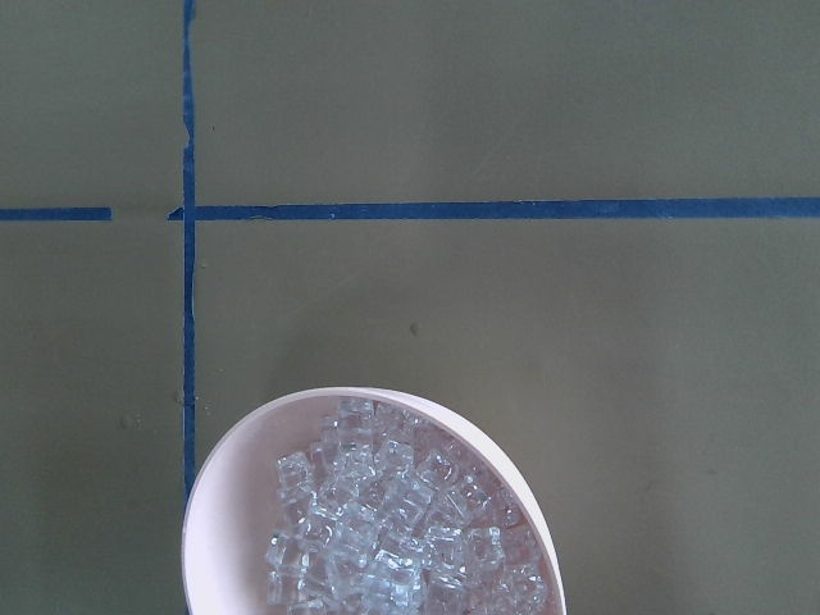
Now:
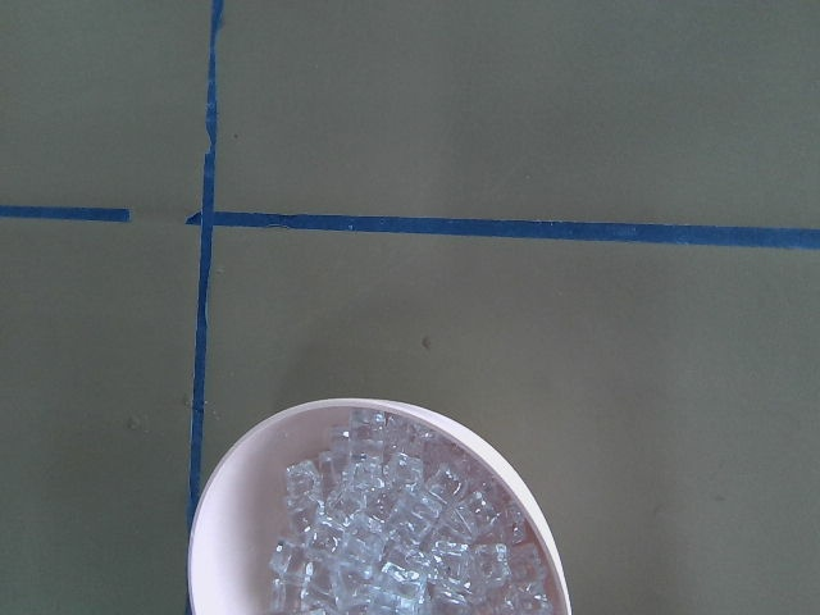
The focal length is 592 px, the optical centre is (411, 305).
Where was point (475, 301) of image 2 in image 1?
[461, 285]
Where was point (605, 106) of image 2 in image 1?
[583, 82]
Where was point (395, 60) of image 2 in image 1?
[370, 44]
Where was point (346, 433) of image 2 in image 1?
[335, 423]
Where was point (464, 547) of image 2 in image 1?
[457, 532]
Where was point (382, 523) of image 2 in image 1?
[375, 511]
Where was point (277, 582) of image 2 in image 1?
[273, 574]
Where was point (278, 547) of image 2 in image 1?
[273, 540]
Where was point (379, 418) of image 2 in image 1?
[368, 406]
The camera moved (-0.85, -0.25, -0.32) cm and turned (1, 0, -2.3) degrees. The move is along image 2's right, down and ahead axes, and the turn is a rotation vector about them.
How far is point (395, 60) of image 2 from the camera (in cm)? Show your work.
In image 1: (370, 44)
Lens distortion: small
Corrected for the turn = (370, 44) rotated by (-1, 0, 2.3) degrees = (381, 55)
Shift in x = 381 - 395 = -14 px
Pixels from centre = 381 - 411 = -30 px
Depth = (focal length * move right - pixels from centre * move ahead) / shift = (592 * (-0.85) - (-30) * (-0.32)) / (-14) = (-503.2 - 9.6) / (-14) = -512.8 / (-14) = 36.6 cm
